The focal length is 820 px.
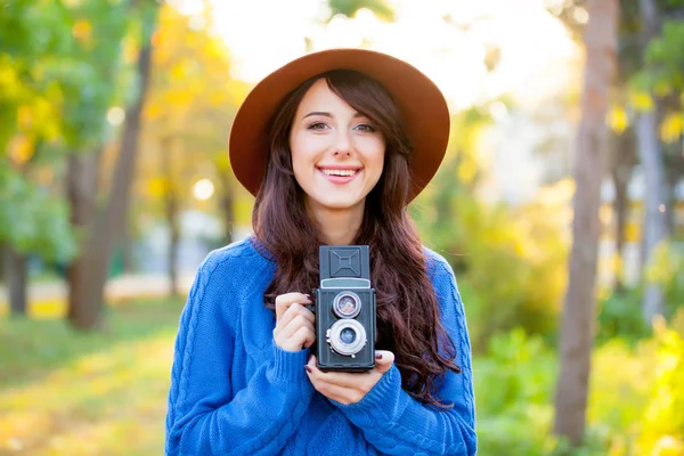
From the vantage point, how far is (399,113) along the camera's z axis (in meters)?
2.30

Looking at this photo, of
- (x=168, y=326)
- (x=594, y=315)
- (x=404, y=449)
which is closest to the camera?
(x=404, y=449)

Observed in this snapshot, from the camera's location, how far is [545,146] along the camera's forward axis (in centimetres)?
2602

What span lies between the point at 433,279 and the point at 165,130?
2098 cm

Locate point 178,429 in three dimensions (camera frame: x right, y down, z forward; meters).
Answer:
(-0.41, 0.50, 2.05)

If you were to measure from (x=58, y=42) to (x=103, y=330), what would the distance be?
8252 millimetres

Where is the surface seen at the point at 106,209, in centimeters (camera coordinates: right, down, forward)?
(-443, -35, 1546)

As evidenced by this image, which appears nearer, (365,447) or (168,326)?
(365,447)

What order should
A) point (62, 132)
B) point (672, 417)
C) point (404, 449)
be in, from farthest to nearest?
point (62, 132), point (672, 417), point (404, 449)

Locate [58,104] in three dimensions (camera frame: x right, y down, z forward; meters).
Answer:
(-3.98, -1.74, 11.53)

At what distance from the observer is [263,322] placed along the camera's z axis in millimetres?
2105

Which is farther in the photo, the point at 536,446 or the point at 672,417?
the point at 536,446

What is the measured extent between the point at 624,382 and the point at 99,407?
5.65 m

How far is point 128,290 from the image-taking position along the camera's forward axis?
31156mm

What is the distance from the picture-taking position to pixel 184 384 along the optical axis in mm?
2049

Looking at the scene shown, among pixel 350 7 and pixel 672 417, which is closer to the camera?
pixel 672 417

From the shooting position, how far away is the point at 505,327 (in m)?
12.3

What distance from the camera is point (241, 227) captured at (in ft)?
106

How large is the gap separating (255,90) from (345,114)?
256 millimetres

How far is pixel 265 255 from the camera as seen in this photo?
220 centimetres

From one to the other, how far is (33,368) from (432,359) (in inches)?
431

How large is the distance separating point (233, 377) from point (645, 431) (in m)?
3.64

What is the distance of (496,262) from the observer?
12305 mm
